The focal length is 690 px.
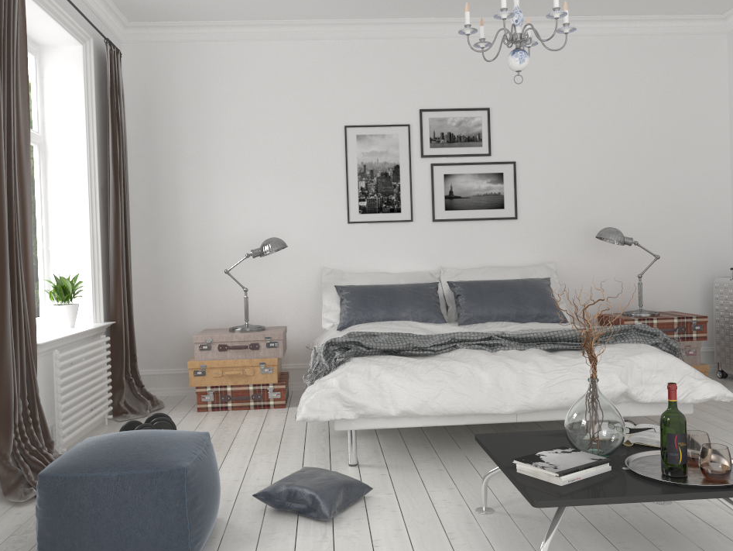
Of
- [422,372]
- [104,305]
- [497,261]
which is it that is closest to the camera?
[422,372]

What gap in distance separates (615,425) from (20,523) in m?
2.43

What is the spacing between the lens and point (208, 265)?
5644 mm

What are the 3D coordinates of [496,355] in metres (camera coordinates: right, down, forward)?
(0.71, 0.43, 3.75)

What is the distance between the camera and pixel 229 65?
562cm

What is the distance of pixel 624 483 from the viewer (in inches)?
87.1

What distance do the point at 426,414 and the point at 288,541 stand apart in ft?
3.40

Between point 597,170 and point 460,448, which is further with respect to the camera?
point 597,170

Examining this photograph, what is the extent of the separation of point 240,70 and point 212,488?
13.0 ft

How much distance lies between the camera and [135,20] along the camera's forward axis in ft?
17.9

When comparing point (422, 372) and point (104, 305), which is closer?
point (422, 372)

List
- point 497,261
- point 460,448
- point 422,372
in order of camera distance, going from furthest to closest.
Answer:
point 497,261 → point 460,448 → point 422,372

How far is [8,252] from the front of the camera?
10.8ft

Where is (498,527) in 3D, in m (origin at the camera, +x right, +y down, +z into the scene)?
(0.52, 0.98, 2.69)

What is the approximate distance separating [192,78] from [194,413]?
2.70 m

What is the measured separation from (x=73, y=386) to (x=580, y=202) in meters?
4.17

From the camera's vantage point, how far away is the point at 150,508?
2325mm

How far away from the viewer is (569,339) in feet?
12.9

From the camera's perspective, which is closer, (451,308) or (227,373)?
(227,373)

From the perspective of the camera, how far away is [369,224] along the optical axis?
5.72 metres

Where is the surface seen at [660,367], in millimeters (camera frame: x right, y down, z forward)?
(1517, 475, 3556)

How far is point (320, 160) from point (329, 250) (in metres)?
0.76

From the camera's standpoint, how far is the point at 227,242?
222 inches
